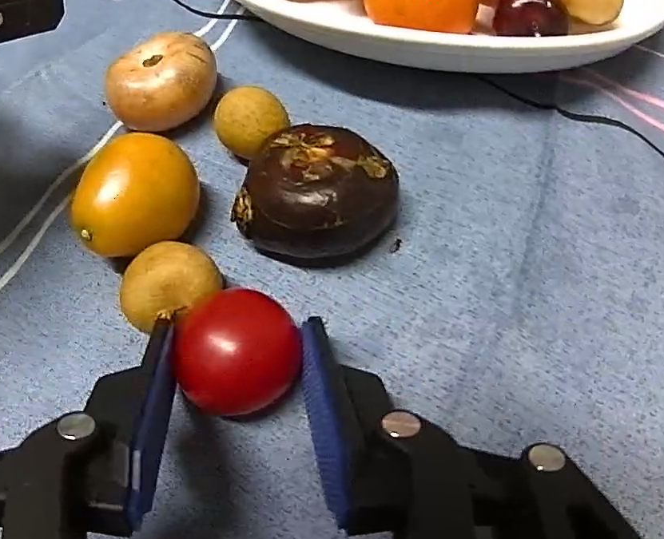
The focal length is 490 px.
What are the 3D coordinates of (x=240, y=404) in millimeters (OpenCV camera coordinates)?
(-21, 32, 111)

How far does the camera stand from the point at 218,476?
0.115m

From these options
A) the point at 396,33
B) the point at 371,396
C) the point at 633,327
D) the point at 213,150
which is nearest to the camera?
the point at 371,396

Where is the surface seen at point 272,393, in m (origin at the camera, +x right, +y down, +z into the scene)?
(-0.013, 0.029, 0.114)

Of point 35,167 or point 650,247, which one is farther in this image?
point 35,167

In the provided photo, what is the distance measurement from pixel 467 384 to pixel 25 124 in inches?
8.30

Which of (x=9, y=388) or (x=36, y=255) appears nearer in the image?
(x=9, y=388)

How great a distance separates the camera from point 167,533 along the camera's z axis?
10.7 cm

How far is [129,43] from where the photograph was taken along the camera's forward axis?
21.4 cm

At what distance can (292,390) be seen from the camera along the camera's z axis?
0.125 metres

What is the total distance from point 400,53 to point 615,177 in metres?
0.086

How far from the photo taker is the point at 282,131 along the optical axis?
0.493ft

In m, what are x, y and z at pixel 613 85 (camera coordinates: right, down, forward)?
(0.120, -0.070, 0.169)

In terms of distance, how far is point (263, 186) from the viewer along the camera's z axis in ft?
0.446

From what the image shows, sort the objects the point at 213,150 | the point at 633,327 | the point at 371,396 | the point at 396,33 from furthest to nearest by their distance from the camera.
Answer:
the point at 213,150, the point at 396,33, the point at 633,327, the point at 371,396

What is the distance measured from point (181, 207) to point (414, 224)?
0.232ft

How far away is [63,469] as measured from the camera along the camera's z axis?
63mm

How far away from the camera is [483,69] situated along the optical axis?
15.7 cm

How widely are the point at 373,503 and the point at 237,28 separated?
0.214 m

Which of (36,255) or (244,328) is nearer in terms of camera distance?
(244,328)

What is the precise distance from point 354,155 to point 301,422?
0.075m

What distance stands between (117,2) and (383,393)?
0.268 metres

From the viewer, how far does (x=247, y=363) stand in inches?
4.29
